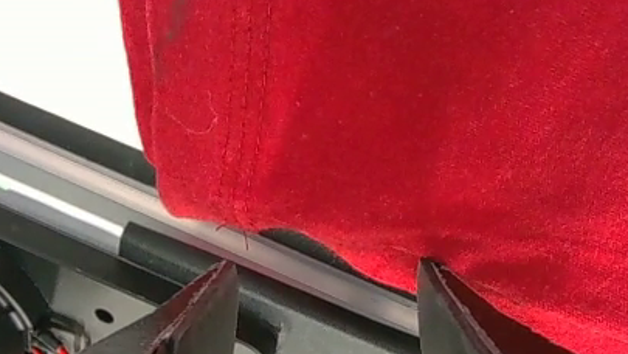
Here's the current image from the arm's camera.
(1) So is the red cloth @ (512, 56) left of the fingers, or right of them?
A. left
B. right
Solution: B
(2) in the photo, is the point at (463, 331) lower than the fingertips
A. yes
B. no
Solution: A
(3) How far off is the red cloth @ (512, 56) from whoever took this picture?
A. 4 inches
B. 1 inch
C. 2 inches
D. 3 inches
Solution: A
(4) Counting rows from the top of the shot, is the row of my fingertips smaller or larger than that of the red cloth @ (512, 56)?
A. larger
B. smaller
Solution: A
